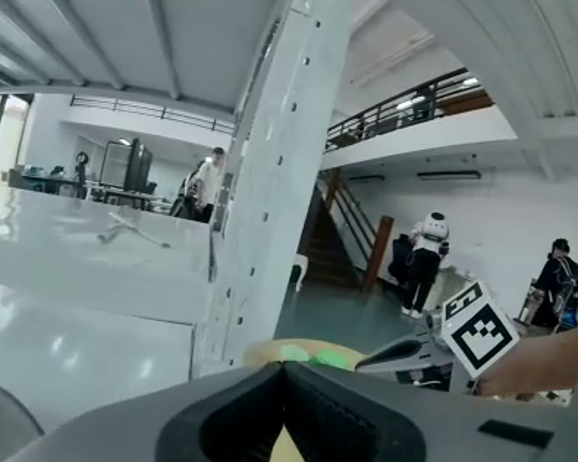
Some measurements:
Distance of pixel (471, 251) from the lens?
2.99 metres.
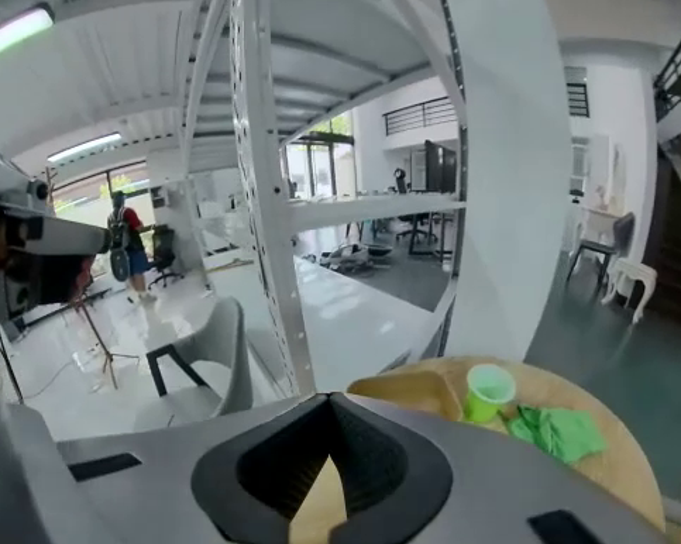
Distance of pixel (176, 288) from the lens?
2.83 metres.
